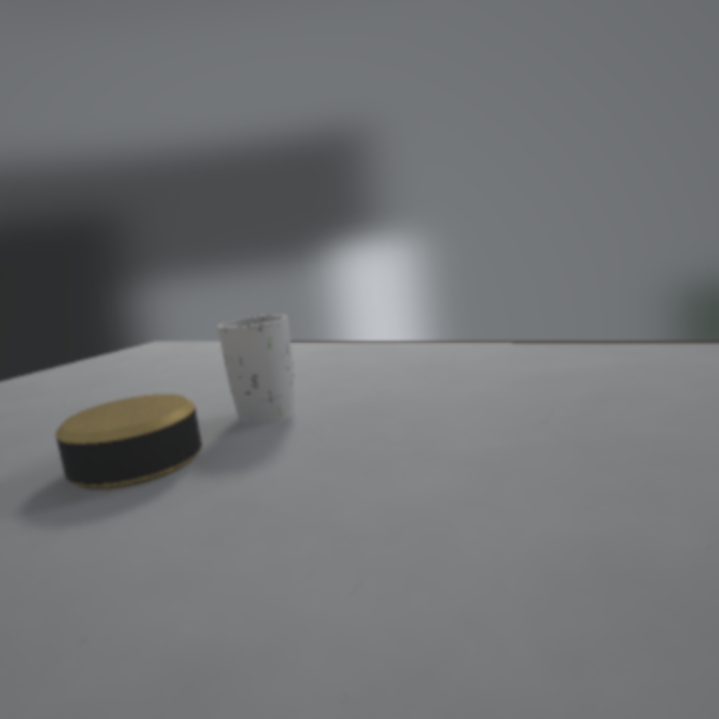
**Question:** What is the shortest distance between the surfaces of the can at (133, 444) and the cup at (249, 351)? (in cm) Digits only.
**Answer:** 4

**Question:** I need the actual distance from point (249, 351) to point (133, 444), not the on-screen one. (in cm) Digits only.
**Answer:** 11

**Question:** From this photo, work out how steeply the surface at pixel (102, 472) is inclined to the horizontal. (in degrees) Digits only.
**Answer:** 90

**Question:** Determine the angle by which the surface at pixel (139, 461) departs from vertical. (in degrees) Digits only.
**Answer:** 0

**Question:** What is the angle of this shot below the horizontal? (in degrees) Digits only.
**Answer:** 12

